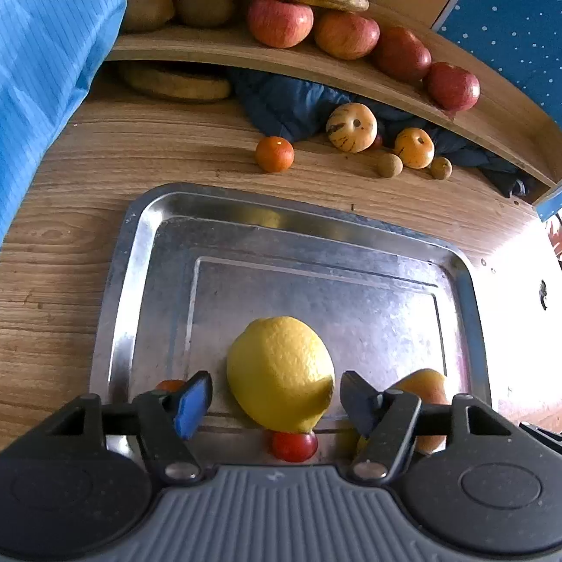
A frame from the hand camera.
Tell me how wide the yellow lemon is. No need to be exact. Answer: 56 mm
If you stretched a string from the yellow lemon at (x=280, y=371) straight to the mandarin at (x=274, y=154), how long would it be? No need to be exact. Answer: 177 mm
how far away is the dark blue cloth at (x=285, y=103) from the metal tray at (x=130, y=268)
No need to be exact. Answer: 203 mm
